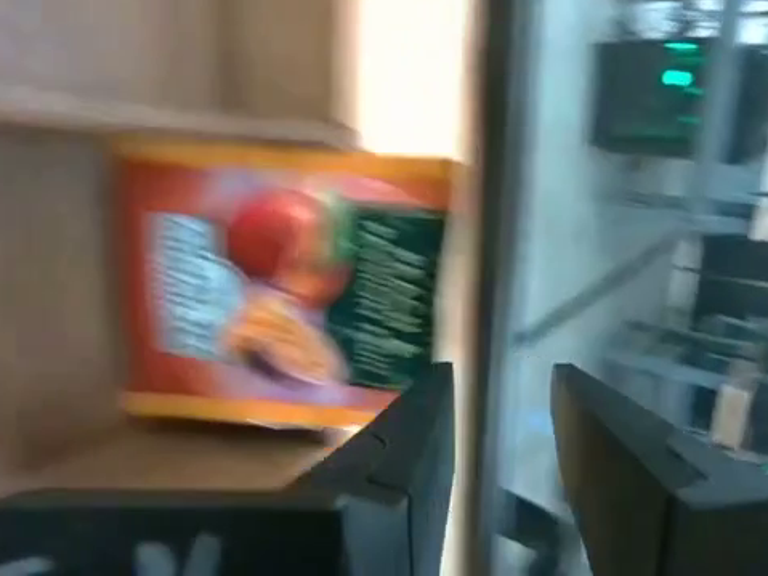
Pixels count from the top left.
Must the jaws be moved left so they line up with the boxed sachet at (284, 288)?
yes

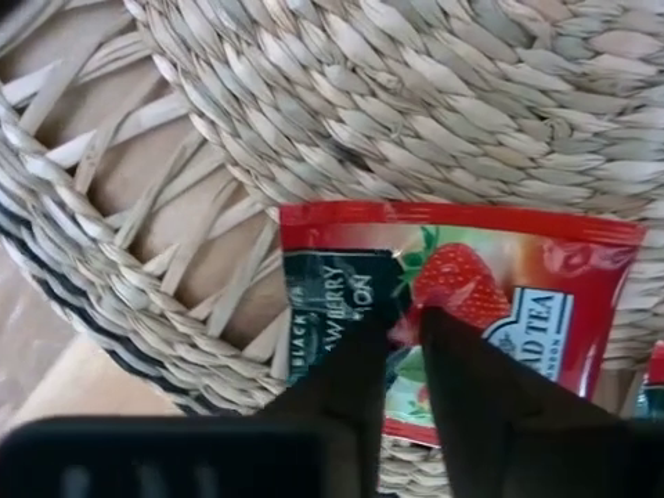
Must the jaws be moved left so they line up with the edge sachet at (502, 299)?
no

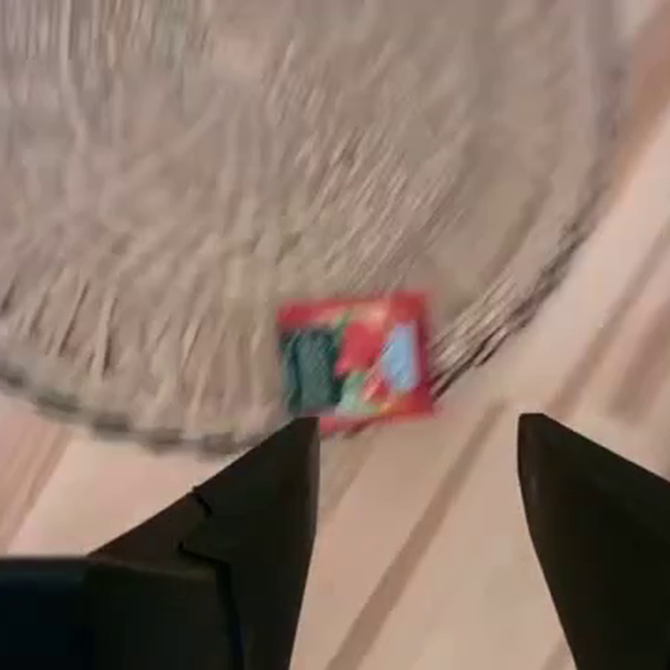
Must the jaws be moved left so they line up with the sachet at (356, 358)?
yes

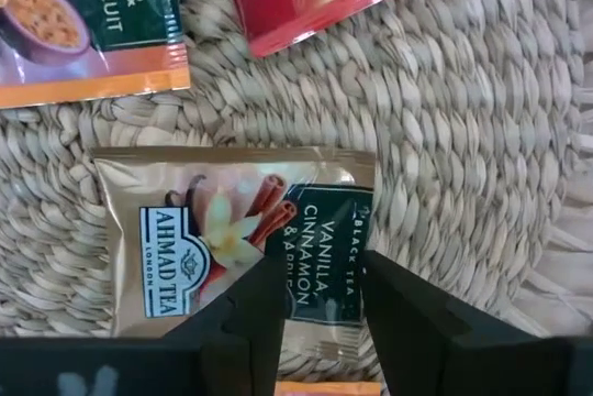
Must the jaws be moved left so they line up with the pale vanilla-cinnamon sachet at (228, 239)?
yes

